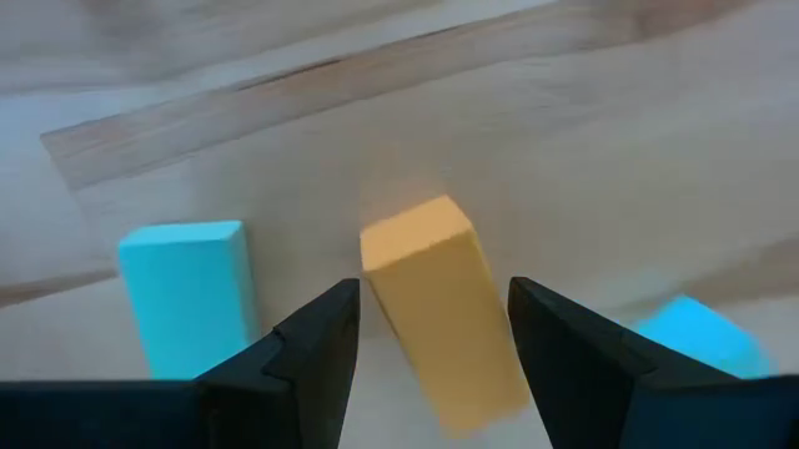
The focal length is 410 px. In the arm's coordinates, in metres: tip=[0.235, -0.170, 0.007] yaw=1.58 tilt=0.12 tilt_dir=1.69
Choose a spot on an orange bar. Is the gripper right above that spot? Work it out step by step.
Orange bar: at (437, 299)
Spot straight below the gripper: (439, 298)
Gap right in the image ≈ -0.002 m
Gap up in the image ≈ 0.004 m
Image right, in the arm's axes = (cos(yaw), sin(yaw)) = (cos(1.58), sin(1.58)) = (-0.009, 1.000)
Image up, in the arm's axes = (-sin(yaw), cos(yaw)) = (-1.000, -0.009)
Move = gap right · image right + gap up · image up = -0.002 · (-0.009, 1.000) + 0.004 · (-1.000, -0.009) = (-0.004, -0.002) m
Goal = tip + move = (0.235, -0.170) + (-0.004, -0.002) = (0.231, -0.172) m
Length of the move = √((-0.004)² + (-0.002)²) = 0.004 m
Lined up (within 0.02 m)? 0.004 < 0.02, so yes
